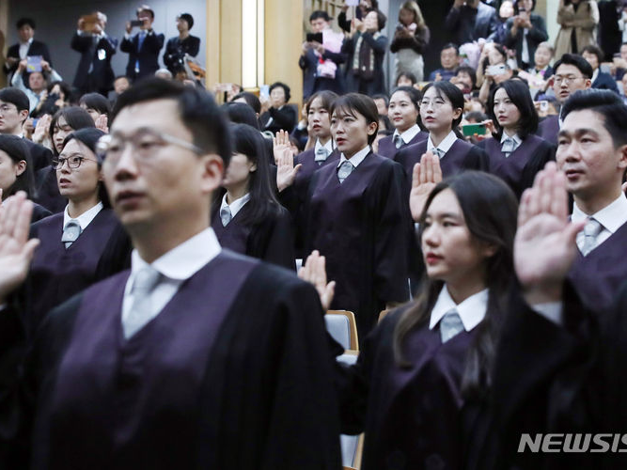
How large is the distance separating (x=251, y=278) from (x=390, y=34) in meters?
14.8

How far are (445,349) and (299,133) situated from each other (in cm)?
702

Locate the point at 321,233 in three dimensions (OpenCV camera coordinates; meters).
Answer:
(0.05, -0.01, 5.31)

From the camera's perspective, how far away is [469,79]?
418 inches

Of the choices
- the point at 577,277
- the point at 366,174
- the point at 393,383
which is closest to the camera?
the point at 393,383

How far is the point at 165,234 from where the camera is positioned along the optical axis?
197 cm

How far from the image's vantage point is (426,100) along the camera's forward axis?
620 cm

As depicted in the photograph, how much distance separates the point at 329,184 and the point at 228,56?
315 inches

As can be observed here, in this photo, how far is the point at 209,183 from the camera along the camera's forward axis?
201 cm

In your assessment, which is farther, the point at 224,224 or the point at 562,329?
the point at 224,224

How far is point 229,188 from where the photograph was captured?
15.1 ft

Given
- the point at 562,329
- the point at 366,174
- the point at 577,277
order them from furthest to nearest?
the point at 366,174
the point at 577,277
the point at 562,329

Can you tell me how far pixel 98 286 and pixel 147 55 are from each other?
10.7 metres

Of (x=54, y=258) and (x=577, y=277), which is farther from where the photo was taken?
(x=54, y=258)

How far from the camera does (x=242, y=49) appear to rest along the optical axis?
1302 centimetres

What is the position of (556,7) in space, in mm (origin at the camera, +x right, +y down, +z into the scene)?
(3787, -3560, 14229)

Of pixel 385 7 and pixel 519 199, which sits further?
pixel 385 7

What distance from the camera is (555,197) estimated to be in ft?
5.99

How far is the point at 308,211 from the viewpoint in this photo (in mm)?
5457

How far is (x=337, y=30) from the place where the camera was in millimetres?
14451

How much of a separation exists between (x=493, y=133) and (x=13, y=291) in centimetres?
484

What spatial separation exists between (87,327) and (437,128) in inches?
177

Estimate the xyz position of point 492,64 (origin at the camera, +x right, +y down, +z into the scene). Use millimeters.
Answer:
(1993, -1904, 10172)
